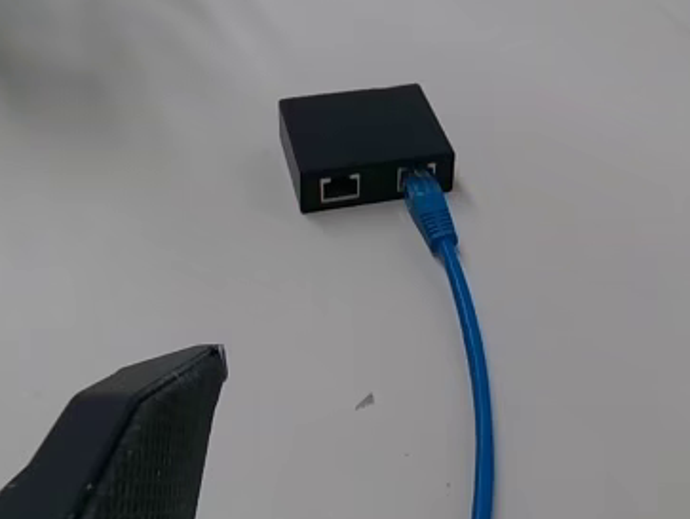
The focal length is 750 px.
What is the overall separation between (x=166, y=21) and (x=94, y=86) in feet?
0.20

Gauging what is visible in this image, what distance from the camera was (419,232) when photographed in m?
0.27

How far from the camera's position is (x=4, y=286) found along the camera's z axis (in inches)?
10.16

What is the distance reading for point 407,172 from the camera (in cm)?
27.3

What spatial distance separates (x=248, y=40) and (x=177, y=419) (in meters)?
0.31

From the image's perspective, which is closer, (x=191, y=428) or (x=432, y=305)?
(x=191, y=428)

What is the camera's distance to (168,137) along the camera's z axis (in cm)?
31.2

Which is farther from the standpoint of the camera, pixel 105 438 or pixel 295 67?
pixel 295 67

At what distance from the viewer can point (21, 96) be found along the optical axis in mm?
331

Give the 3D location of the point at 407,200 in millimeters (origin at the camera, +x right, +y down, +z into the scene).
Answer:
(23, -21, 274)

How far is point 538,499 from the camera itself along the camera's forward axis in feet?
0.63

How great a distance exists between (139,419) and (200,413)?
0.065ft

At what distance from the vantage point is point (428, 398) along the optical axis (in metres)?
0.22

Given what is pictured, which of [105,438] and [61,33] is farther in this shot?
[61,33]

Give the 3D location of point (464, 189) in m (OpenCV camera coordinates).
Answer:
(0.046, -0.027, 0.287)

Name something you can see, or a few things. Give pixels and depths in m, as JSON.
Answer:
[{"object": "plug", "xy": [426, 204], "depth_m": 0.264}]

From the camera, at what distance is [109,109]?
32.5cm
